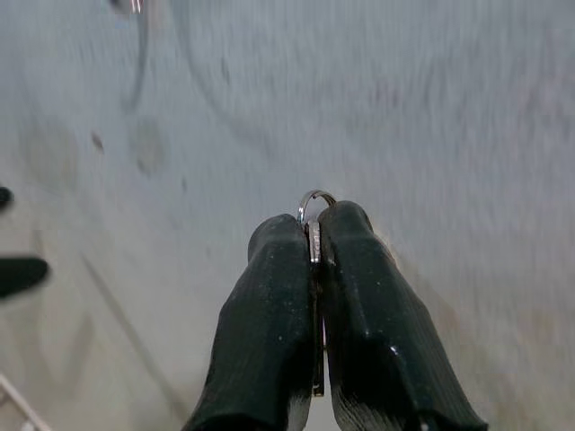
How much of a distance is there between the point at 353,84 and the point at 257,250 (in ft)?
0.15

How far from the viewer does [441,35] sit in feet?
0.24

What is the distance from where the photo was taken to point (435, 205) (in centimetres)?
8.4

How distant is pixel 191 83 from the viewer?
0.12m

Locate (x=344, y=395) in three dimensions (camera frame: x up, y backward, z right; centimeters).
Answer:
(-3.4, -6.6, 1.0)

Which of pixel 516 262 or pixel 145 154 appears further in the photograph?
pixel 145 154

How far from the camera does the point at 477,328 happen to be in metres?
0.09

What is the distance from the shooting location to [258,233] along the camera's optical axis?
0.342 feet

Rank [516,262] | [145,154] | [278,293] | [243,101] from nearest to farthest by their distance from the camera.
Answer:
[278,293]
[516,262]
[243,101]
[145,154]

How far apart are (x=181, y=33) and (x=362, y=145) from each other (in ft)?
0.24

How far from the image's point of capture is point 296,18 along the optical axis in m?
0.09

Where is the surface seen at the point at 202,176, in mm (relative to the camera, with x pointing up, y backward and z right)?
(13, -141, -33)

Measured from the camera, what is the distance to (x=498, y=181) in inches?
3.12

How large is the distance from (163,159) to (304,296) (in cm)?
11.1

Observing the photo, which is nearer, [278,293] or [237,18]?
[278,293]

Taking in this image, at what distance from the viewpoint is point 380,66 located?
0.272ft

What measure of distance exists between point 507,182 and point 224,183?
9.0cm

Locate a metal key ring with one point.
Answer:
(314, 210)
